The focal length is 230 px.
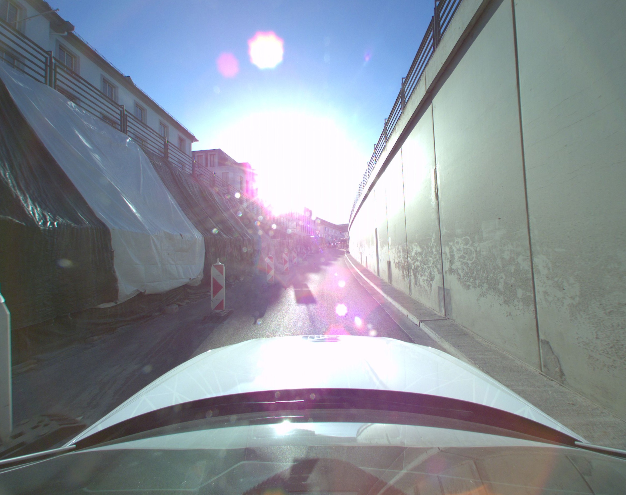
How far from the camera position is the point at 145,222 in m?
5.45

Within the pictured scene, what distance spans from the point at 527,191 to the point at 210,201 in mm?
11254

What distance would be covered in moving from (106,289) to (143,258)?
1.07 m

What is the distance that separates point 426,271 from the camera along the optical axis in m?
5.38

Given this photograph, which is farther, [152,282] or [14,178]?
[152,282]

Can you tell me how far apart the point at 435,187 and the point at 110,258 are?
20.7 ft

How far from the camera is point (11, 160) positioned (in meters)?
3.57

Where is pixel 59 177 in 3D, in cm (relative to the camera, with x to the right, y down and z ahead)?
(-459, -121, 417)

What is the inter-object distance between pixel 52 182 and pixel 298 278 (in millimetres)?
8358

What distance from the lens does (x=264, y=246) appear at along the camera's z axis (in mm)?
14832

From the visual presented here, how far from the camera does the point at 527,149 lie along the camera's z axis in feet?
8.54

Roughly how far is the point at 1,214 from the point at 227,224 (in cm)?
804

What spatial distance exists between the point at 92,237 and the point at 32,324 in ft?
4.71

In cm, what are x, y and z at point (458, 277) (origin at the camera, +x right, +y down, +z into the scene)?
(246, 54, 407)

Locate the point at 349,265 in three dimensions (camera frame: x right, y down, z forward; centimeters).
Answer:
(224, 138, 1648)

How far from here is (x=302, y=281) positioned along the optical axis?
1006 cm

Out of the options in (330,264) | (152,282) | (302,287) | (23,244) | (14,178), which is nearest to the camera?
(23,244)

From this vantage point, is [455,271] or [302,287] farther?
[302,287]

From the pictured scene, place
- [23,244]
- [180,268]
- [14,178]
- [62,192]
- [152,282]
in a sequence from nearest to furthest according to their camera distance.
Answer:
[23,244]
[14,178]
[62,192]
[152,282]
[180,268]

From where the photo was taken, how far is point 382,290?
749 cm

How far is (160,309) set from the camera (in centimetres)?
558

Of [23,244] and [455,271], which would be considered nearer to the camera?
[23,244]

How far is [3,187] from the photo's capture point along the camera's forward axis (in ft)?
10.2
